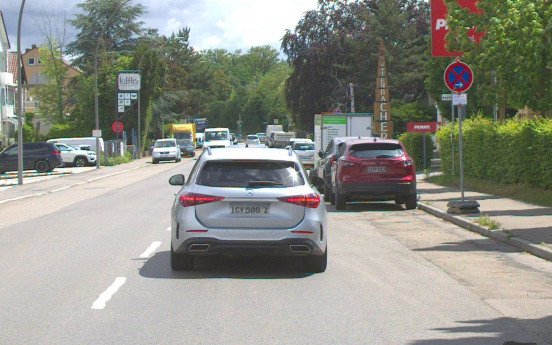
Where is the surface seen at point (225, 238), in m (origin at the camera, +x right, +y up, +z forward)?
(-0.55, -0.71, 16.75)

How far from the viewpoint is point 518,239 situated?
2272cm

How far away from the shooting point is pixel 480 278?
1756 cm

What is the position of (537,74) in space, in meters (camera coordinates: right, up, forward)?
(6.36, 2.38, 37.89)

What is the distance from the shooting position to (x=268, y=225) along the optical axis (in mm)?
16779

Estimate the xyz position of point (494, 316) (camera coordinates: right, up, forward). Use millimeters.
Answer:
(1950, -1274, 13902)

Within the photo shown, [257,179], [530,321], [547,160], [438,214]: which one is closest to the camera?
[530,321]

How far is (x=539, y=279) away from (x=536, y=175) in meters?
21.9

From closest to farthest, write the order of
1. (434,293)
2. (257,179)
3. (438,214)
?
(434,293) < (257,179) < (438,214)

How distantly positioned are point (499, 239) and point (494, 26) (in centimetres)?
2077

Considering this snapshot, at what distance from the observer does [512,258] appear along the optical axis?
810 inches

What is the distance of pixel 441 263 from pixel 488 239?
203 inches

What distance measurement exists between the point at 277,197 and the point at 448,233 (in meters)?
10.1

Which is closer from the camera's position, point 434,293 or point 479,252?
point 434,293

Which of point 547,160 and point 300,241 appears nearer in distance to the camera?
point 300,241

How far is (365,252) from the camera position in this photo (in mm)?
21720

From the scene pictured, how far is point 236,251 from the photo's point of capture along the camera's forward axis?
16.7 metres

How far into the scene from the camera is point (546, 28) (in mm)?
36730

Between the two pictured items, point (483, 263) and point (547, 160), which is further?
point (547, 160)

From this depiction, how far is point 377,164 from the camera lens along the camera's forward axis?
3438 centimetres

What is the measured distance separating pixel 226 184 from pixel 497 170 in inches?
1117

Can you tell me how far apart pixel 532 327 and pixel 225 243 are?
4.53 meters

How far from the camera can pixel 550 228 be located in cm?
2488
